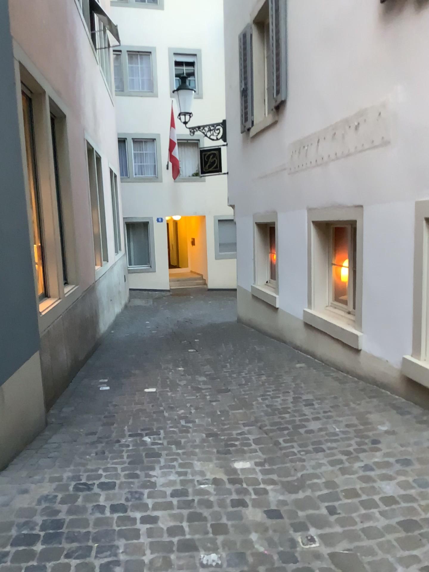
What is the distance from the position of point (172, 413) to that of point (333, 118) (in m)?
3.13

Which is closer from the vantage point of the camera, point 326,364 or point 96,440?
point 96,440

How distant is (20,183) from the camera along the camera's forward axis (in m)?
3.18

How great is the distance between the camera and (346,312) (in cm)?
471

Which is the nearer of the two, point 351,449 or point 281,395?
point 351,449

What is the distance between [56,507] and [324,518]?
4.11 feet

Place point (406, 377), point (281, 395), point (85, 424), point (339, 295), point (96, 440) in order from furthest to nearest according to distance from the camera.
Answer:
point (339, 295) > point (281, 395) > point (406, 377) > point (85, 424) > point (96, 440)

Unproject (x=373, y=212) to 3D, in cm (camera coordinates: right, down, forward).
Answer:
(135, -57, 400)

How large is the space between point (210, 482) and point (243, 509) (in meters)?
0.30

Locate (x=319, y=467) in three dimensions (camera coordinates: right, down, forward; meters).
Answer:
(0.60, 1.05, 2.66)

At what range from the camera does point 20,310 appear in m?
3.04

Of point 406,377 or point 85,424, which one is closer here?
point 85,424

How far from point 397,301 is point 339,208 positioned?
1.34m

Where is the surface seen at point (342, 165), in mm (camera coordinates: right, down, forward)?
(1250, -1114, 4617)

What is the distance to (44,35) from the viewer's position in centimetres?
485

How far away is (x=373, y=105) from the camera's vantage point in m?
3.90

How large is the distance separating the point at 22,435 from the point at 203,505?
1301 mm

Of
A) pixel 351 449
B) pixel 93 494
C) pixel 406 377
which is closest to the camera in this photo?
pixel 93 494

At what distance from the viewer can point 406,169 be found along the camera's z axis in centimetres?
350

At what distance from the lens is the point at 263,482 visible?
2.51 meters

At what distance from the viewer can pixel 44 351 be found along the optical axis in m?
3.91

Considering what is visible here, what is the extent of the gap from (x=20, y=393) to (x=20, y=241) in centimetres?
98

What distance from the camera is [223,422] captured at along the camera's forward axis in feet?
11.3
